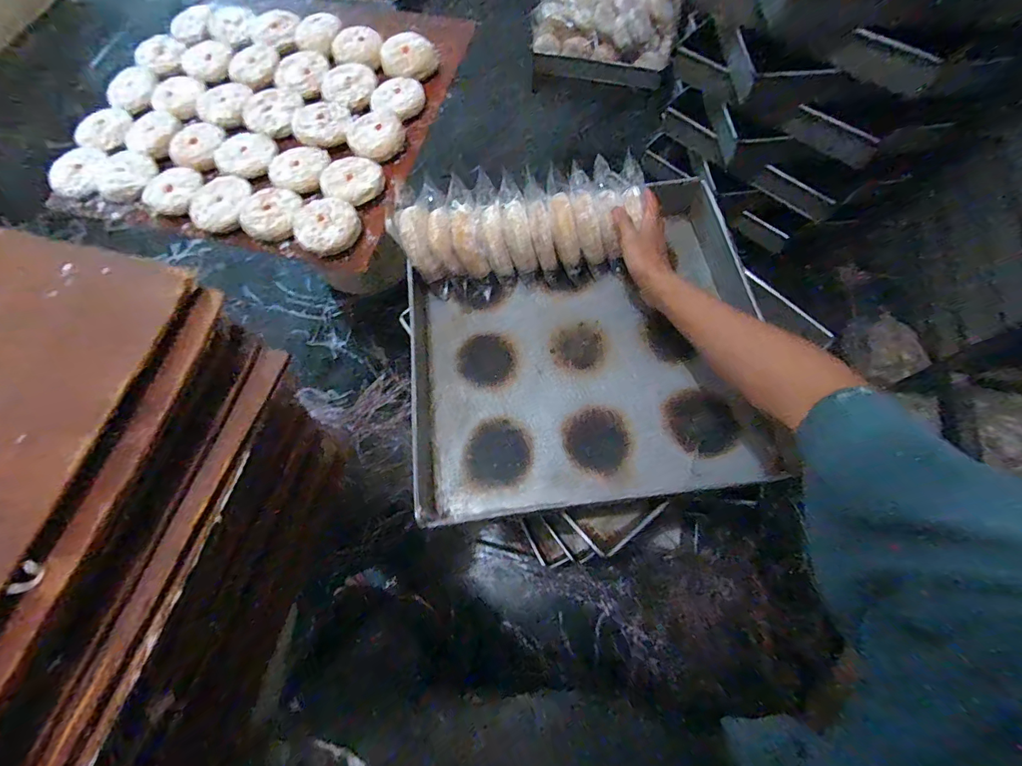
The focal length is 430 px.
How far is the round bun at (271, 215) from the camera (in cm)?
63.6
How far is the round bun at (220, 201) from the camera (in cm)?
65.0
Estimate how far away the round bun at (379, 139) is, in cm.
67.8
